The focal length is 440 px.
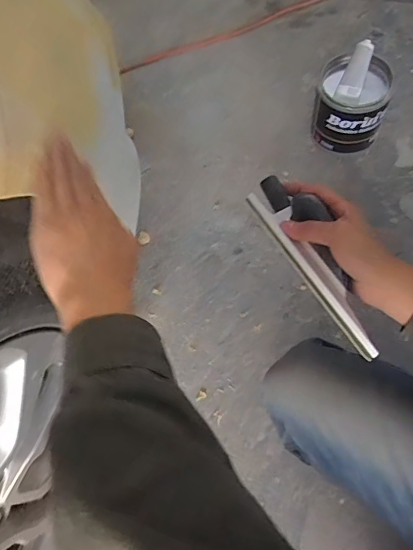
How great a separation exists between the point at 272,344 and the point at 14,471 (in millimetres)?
478

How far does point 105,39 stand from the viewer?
56.4 centimetres

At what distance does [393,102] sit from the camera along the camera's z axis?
3.358 ft

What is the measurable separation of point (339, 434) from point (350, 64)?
74.9 centimetres

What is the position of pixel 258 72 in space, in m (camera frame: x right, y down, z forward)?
(0.140, -0.550, 1.156)

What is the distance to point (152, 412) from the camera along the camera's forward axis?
10.15 inches

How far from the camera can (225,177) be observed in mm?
985

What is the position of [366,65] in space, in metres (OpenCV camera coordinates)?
(0.330, -0.435, 0.884)

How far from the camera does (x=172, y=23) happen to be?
1286mm

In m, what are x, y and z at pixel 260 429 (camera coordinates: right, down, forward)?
(0.097, 0.276, 0.797)

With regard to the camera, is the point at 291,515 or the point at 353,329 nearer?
the point at 353,329

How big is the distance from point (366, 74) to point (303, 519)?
853 mm

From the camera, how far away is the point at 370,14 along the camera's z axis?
1.115 meters

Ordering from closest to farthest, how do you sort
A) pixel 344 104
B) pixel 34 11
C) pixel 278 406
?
1. pixel 34 11
2. pixel 278 406
3. pixel 344 104

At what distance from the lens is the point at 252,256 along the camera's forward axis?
90.0 cm

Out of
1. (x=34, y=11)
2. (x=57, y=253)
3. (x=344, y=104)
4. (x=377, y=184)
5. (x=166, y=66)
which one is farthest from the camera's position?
(x=166, y=66)

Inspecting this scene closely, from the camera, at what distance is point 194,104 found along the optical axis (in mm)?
1205

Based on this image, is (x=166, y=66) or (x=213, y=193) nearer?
(x=213, y=193)

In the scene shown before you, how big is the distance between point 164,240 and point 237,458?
459 mm

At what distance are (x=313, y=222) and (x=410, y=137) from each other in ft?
2.356

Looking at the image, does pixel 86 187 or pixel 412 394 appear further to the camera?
pixel 412 394

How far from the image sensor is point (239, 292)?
34.78 inches

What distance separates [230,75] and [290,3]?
0.304 m
